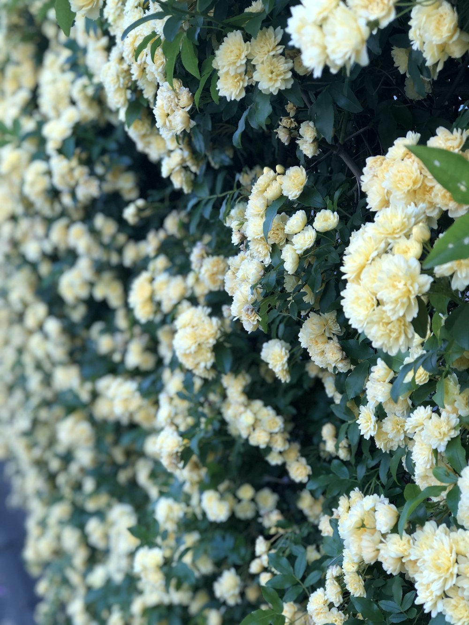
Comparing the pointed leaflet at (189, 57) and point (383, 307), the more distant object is the pointed leaflet at (189, 57).
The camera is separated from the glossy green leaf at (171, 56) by 73.9 cm.
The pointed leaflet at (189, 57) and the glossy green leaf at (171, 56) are 1.6 cm apart.
